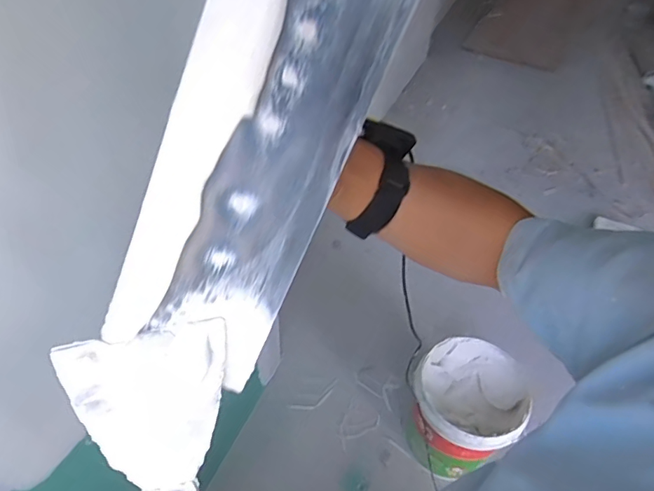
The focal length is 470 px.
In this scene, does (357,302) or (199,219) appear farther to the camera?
(357,302)

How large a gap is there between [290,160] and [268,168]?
0.50 inches

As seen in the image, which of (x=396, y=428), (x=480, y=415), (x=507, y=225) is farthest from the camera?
(x=396, y=428)

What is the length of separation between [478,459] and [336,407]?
1.633ft

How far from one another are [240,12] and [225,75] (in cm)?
2.8

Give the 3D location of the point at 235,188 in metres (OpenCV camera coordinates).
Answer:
(-0.049, -0.031, 0.252)

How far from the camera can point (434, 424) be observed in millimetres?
1210

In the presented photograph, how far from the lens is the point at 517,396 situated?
4.342 feet

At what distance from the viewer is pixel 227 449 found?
1.487 metres

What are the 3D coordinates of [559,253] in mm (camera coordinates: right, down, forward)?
(168, 6, 341)

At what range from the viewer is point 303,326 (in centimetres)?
164.2

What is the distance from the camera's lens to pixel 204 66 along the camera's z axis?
219 mm

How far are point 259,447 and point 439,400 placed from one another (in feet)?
2.008

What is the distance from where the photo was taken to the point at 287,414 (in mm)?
1563

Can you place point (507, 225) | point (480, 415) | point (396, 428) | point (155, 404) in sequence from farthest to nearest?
point (396, 428)
point (480, 415)
point (507, 225)
point (155, 404)

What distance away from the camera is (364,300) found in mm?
1648

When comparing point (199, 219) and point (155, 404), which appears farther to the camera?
point (155, 404)

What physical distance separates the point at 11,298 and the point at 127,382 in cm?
35.1

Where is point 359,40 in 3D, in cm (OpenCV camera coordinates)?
(1.6, -10.3, 23.9)

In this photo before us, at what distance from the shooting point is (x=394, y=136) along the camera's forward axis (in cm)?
41.4

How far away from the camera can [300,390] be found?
1.598 m

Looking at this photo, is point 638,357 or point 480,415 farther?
point 480,415

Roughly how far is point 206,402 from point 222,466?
1.341m
